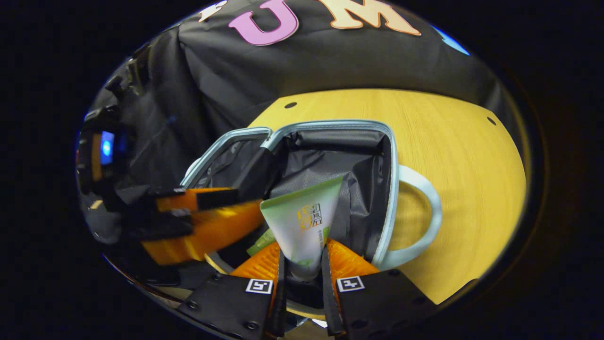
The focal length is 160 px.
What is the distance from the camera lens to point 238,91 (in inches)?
25.01

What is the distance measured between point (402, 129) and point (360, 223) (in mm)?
274

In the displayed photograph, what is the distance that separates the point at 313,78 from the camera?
0.52m

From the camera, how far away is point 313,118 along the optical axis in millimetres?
439

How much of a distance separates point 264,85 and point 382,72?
1.740 feet

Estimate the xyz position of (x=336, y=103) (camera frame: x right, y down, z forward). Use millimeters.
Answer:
(119, -278, 457)

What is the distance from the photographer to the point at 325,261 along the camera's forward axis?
0.312 feet

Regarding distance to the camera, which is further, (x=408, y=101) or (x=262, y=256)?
(x=408, y=101)

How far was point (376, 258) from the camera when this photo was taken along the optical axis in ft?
0.39

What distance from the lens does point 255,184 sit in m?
0.29

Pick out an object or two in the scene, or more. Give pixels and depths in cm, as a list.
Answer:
- broader white-and-green tube (304,222): 9.5 cm

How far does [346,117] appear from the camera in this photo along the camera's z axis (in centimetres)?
38.7

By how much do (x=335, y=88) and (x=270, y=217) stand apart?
65.7 centimetres

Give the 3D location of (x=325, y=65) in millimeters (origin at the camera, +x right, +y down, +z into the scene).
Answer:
(92, -483, 436)

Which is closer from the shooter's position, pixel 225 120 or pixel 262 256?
pixel 262 256

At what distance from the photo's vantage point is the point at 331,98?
1.623ft

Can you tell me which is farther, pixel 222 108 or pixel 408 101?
pixel 222 108

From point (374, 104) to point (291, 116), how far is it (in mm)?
287
